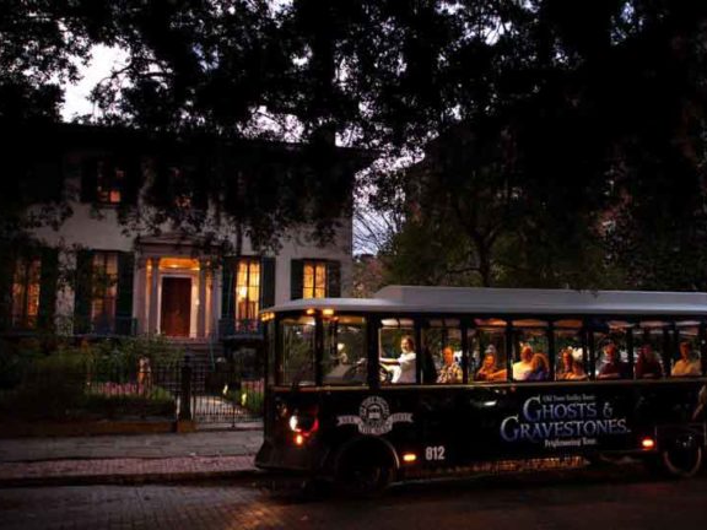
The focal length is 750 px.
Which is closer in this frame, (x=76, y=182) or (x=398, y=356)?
(x=398, y=356)

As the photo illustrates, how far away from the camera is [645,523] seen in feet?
27.3

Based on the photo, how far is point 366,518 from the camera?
873cm

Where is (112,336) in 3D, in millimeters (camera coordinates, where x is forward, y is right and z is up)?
(27350, -8701, -2593)

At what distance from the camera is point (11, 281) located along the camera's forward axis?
13.5m

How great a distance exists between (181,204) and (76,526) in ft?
17.0

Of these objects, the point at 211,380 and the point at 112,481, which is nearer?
the point at 112,481

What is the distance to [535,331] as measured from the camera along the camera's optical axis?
11224mm

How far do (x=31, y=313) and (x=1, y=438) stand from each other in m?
13.7

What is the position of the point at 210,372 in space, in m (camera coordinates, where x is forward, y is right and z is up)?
(22.46, -4.26, -3.20)

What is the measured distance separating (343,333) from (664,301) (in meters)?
5.60

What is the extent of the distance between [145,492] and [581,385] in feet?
21.9

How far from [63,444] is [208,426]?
11.0 ft

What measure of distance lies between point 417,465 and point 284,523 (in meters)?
2.47

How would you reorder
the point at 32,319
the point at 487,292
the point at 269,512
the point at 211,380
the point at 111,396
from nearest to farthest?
the point at 269,512, the point at 487,292, the point at 111,396, the point at 211,380, the point at 32,319

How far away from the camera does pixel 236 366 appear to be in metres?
23.4

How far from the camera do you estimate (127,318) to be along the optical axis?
1121 inches

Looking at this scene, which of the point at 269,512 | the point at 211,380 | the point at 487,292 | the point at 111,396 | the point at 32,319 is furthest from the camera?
the point at 32,319

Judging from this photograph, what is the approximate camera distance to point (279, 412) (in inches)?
404

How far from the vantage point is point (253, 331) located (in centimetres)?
2878

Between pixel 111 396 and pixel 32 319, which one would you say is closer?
pixel 111 396

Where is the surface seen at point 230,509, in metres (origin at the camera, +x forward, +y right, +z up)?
(9.53, -1.56, -3.10)

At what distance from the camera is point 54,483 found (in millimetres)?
11580
